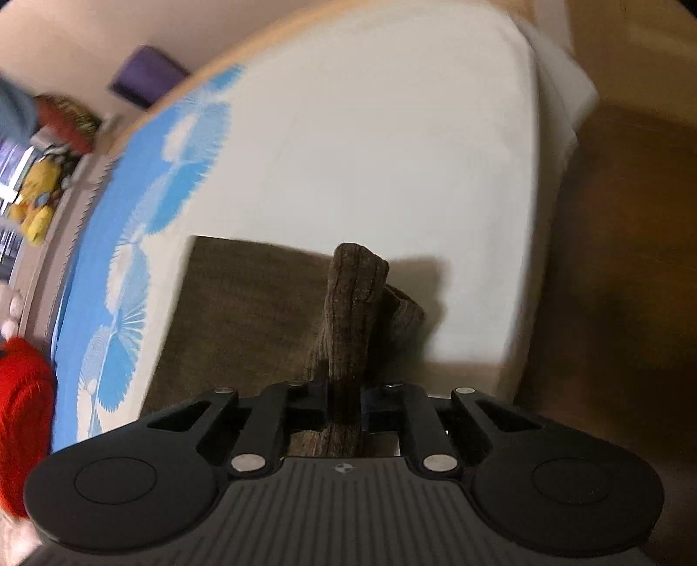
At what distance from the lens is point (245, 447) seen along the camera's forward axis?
2.46 inches

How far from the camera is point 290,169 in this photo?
0.961 feet

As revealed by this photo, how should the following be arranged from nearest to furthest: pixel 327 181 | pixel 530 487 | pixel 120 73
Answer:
1. pixel 530 487
2. pixel 327 181
3. pixel 120 73

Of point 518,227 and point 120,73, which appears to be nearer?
point 518,227

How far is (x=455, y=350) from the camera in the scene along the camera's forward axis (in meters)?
0.169

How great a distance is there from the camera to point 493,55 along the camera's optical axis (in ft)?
0.694

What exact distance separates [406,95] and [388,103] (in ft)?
0.061

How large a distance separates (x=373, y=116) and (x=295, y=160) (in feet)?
0.284

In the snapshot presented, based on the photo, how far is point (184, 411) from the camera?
0.078 metres

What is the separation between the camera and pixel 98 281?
58.0cm

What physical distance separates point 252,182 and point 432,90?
7.97 inches

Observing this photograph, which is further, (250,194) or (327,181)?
(250,194)

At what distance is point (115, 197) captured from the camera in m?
0.704

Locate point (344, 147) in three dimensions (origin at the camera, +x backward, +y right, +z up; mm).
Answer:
(-264, -2, 128)

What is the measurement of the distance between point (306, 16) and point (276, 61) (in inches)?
5.67

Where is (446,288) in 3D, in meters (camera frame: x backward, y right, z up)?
(-0.182, 0.057, 0.003)

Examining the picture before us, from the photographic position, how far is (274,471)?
56 mm

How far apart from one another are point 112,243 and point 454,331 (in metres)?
0.728

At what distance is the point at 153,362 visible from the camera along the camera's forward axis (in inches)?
13.46

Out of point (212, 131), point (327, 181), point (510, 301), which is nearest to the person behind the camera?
point (510, 301)

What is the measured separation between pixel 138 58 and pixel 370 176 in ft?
3.927

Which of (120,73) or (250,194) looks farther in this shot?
(120,73)

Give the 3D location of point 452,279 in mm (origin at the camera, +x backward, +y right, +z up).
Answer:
(-182, 61, 9)
